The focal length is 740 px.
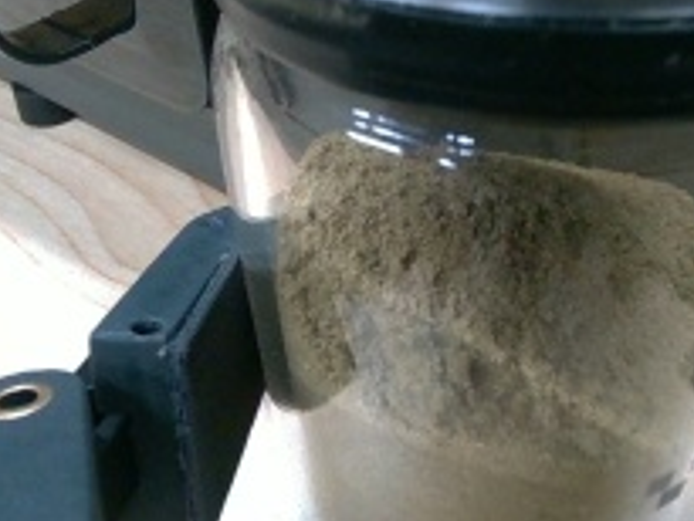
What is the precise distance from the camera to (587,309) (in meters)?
0.061

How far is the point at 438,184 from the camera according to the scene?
0.061 m

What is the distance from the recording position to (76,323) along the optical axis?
176 mm

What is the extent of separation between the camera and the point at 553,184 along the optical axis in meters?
0.060

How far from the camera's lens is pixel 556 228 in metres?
0.060

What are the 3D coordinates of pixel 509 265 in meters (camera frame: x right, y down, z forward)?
(0.014, 0.000, 0.061)

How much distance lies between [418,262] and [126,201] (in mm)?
159

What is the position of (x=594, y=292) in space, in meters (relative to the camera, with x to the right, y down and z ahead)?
(0.021, 0.003, 0.061)

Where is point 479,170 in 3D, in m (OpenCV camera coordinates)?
(0.011, -0.008, 0.061)

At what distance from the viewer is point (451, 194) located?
6.1cm

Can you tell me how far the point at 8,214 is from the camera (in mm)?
207

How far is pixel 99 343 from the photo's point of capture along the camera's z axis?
2.98 inches

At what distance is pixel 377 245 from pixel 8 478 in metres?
0.035

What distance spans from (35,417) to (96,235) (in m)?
0.135

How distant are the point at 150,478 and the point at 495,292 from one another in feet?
0.136

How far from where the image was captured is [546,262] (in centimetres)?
6.1
